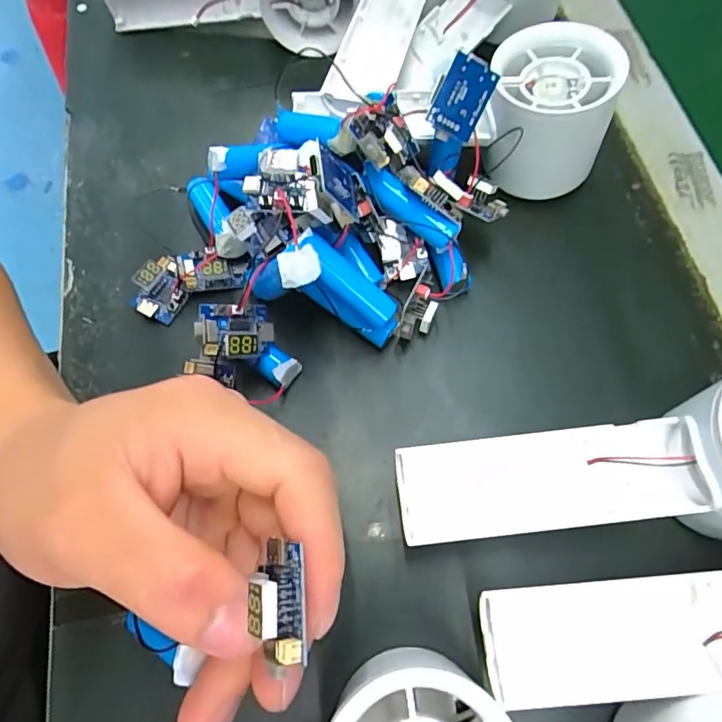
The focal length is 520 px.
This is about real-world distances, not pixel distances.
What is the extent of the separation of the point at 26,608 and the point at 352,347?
230 mm

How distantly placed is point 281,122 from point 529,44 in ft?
0.397

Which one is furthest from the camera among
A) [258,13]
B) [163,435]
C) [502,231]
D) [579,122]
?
[258,13]

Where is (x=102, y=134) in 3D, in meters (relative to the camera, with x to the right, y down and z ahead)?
(-0.148, -0.130, 0.295)

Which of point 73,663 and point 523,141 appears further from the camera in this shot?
point 523,141

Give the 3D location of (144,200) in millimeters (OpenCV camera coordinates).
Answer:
(-113, -84, 270)

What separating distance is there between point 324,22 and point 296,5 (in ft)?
0.058

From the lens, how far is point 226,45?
324 mm

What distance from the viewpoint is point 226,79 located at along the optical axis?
1.050 ft

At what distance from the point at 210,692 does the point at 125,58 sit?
35.7cm

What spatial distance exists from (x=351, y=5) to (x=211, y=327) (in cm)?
21.4

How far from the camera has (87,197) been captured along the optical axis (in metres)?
0.279

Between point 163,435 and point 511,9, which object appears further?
point 511,9

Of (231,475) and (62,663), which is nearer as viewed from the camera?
(231,475)

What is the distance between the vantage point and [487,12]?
0.934 feet

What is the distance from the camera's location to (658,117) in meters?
0.289

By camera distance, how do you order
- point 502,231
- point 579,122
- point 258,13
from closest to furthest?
point 579,122 → point 502,231 → point 258,13

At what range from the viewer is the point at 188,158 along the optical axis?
288 mm

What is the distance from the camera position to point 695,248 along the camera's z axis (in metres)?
0.254

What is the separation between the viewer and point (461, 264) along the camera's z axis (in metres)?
0.235

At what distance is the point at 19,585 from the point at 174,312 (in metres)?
0.176

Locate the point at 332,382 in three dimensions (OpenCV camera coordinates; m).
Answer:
(-0.013, 0.010, 0.231)

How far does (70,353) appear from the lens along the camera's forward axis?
242mm
